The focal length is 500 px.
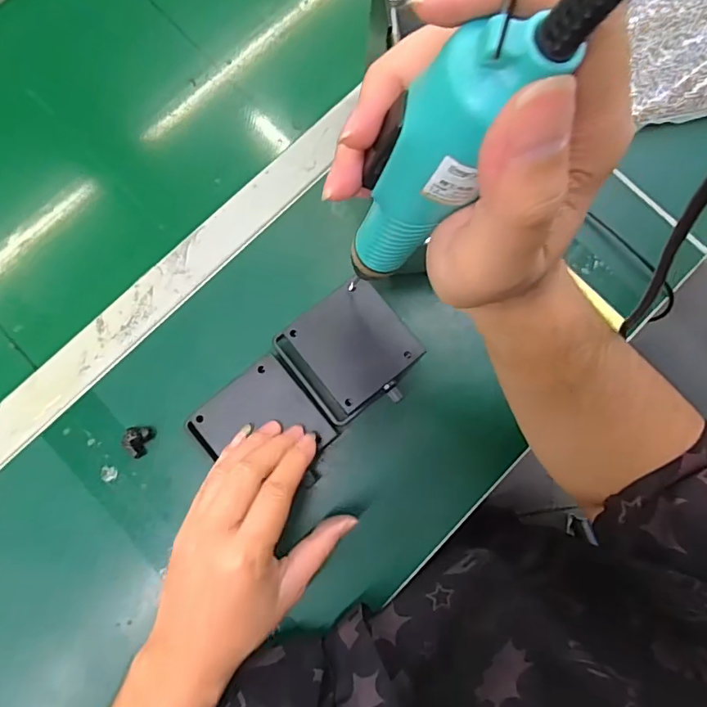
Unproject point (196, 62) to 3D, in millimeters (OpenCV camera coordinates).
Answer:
(-155, -288, 490)

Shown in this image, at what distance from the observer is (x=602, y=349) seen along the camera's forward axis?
25.6cm

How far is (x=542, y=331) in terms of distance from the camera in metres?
0.233

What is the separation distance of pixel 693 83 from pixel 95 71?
1.809 feet

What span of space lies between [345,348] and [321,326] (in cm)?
2.6

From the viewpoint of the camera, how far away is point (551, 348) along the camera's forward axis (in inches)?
9.50

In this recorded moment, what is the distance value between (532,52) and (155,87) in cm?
47.7

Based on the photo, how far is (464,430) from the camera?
1.375ft

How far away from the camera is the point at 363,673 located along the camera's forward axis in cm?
32.1

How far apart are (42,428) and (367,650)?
0.308 meters

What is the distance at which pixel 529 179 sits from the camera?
132mm

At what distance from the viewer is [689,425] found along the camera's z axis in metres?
0.300

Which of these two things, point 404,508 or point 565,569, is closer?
point 565,569

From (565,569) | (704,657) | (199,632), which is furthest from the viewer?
(565,569)

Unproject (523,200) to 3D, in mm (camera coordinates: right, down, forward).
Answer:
(47, -42, 136)

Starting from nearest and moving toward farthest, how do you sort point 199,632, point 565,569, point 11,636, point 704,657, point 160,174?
point 704,657 < point 199,632 < point 565,569 < point 11,636 < point 160,174

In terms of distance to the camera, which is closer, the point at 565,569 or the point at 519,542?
the point at 565,569

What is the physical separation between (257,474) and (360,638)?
135mm

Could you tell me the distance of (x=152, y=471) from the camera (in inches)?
16.11

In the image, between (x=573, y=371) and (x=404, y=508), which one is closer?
(x=573, y=371)

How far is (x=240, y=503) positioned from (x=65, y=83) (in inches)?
16.62

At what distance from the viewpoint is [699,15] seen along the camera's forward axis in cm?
45.0

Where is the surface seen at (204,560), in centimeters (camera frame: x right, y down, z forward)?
(-9.2, 12.8, 30.5)
